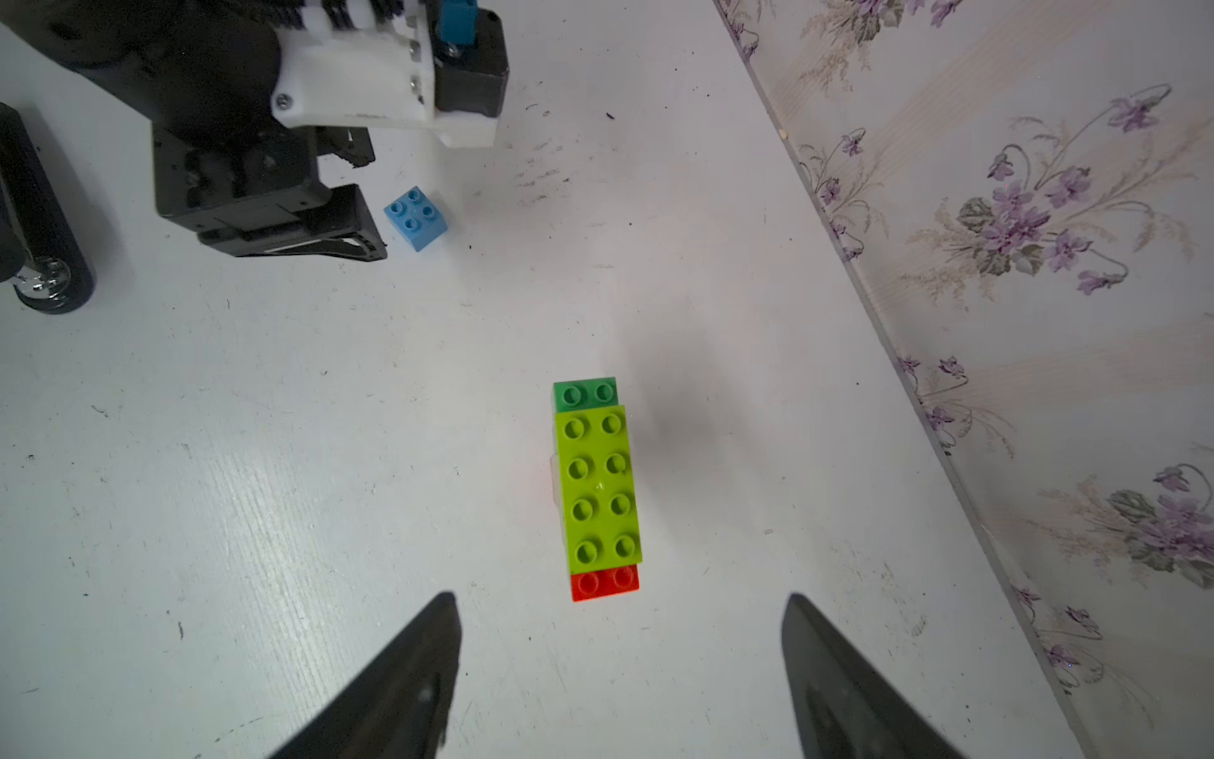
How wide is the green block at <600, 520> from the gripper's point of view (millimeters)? 32 millimeters
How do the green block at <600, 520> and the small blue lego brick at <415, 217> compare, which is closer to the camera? the green block
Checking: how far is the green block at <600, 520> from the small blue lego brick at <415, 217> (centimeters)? 27.2 centimeters
